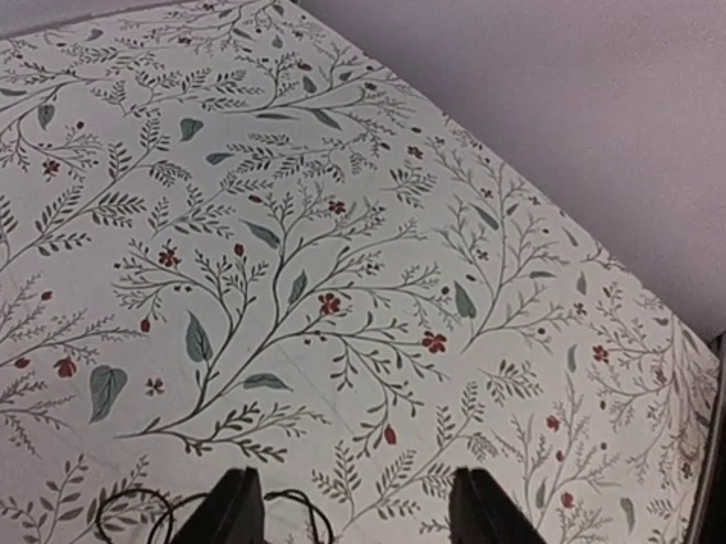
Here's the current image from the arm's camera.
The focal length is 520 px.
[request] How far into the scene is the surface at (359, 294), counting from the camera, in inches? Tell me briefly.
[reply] About 13.7 in from the camera.
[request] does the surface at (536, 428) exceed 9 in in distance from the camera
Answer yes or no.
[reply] yes
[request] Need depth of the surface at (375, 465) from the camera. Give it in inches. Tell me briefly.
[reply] It's roughly 10.9 in from the lens.
